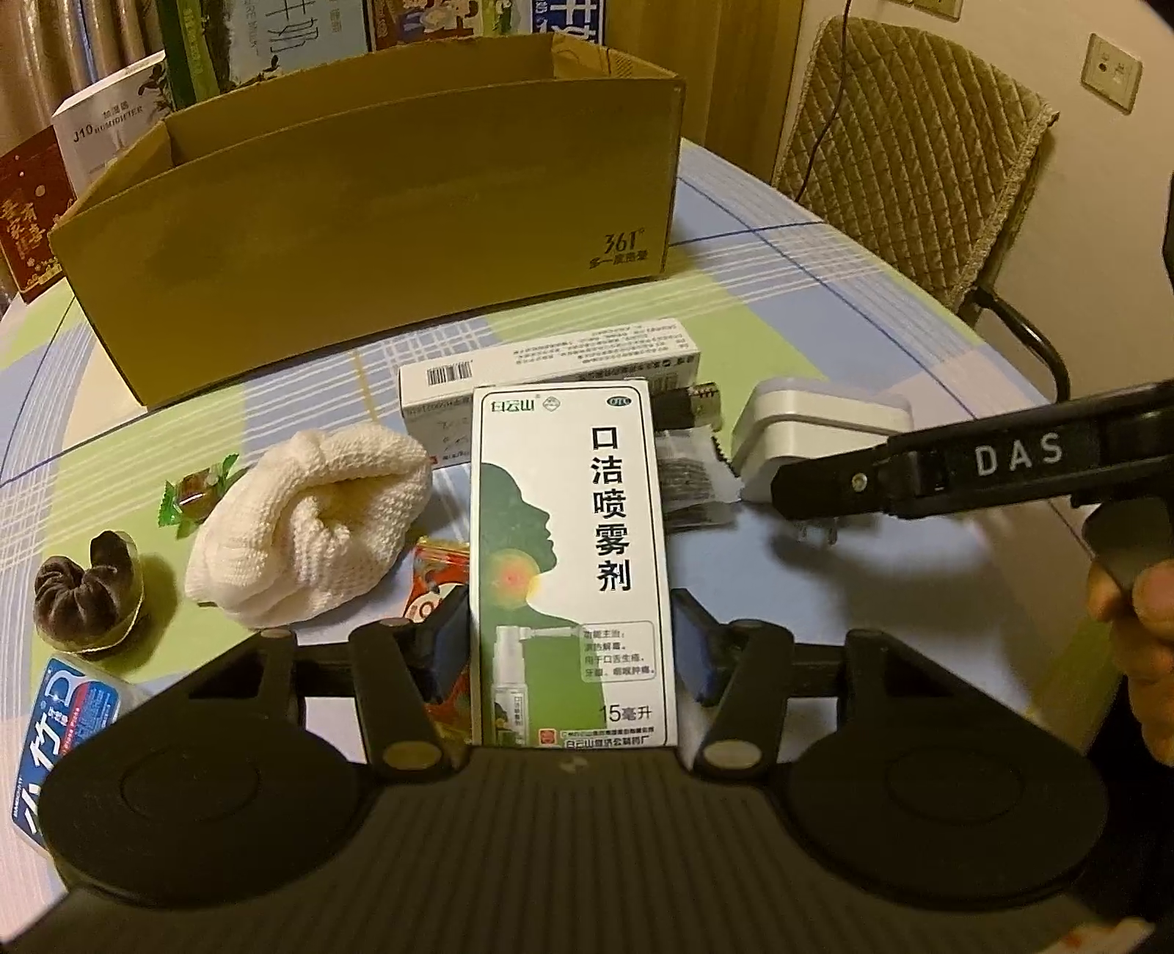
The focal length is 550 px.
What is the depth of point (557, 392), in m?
0.17
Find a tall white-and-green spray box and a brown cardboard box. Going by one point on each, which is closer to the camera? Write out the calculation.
Tall white-and-green spray box: pixel (572, 637), depth ≈ 13.4 cm
Brown cardboard box: pixel (344, 200), depth ≈ 21.7 cm
Compare the depths: 13.4 < 21.7
Closer to the camera: tall white-and-green spray box
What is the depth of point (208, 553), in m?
0.16
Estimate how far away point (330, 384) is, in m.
0.27
